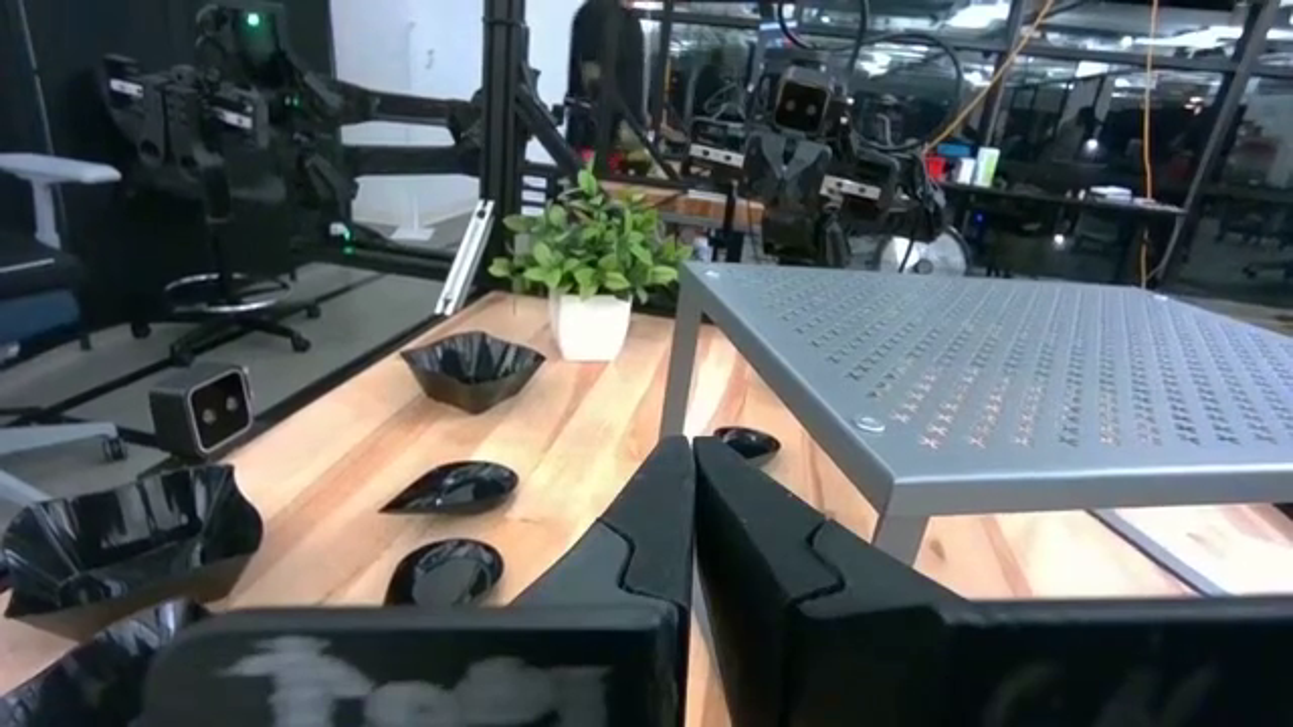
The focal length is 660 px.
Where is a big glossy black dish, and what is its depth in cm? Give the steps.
Pixel: (473, 370)
Opposite edges: (410, 349), (523, 388)
Apparent span = √((523 − 410)² + (388 − 349)²) = 120 px
Physical span ≈ 9.4 cm
Depth = focal length × physical span ÷ apparent span = 660 × 9.4 ÷ 120 = 51.7 cm
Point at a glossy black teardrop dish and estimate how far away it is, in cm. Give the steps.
Pixel: (451, 572)
Opposite edges: (394, 573), (502, 573)
Apparent span = 502 − 394 = 108 px
Physical span ≈ 5.2 cm
Depth = focal length × physical span ÷ apparent span = 660 × 5.2 ÷ 108 = 31.8 cm
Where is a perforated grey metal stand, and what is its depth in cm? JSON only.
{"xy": [995, 394], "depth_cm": 22.6}
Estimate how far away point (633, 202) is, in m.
0.57
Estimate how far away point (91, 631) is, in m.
0.26
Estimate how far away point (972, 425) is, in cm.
20.3
